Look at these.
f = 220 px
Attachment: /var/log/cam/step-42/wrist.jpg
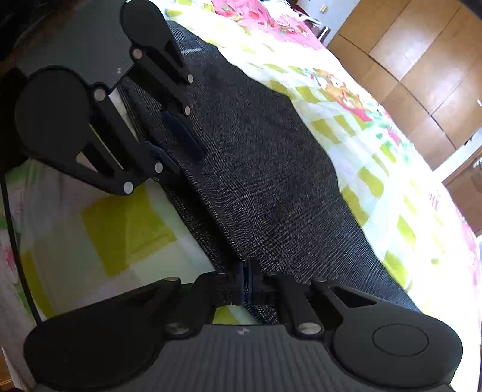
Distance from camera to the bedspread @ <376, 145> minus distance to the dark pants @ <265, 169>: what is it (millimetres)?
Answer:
About 227 mm.
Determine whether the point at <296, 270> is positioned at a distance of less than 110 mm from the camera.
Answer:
Nope.
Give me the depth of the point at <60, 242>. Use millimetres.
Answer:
About 101 mm.
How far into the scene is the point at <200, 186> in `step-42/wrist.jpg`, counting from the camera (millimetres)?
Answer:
About 158 mm.
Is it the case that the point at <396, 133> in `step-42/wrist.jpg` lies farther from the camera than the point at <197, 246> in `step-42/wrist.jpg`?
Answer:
Yep.
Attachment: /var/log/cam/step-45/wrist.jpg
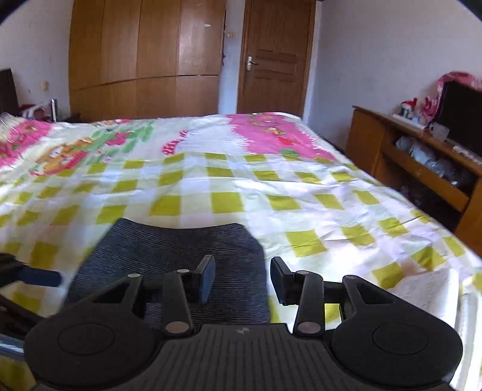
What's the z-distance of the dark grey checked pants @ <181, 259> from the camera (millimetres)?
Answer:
About 249 mm.
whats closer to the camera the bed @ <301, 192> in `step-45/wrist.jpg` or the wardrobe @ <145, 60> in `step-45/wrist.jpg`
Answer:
The bed.
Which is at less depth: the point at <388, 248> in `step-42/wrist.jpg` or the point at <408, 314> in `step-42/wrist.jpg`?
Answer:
The point at <408, 314> in `step-42/wrist.jpg`.
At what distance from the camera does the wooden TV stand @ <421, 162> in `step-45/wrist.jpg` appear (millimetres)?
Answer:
About 758 mm.
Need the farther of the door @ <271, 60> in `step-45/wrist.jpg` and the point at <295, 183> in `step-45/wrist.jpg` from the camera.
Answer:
The door @ <271, 60> in `step-45/wrist.jpg`.
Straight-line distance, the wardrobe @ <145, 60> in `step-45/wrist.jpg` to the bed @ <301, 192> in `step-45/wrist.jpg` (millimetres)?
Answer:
About 2110 mm.
